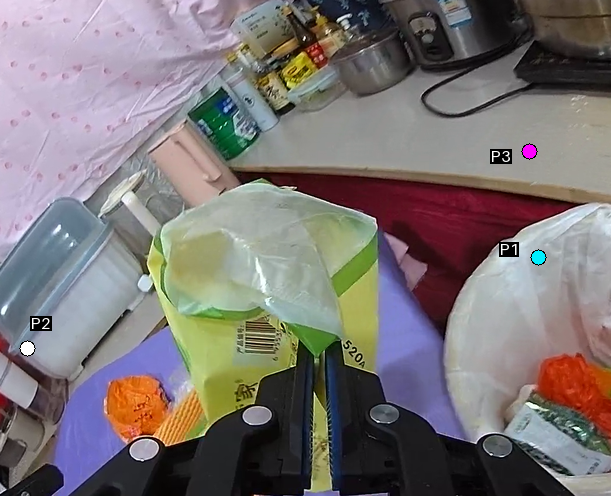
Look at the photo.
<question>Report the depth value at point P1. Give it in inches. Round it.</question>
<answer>12 inches</answer>
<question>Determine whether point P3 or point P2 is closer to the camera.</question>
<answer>Point P3</answer>
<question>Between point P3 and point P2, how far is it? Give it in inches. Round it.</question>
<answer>39 inches</answer>
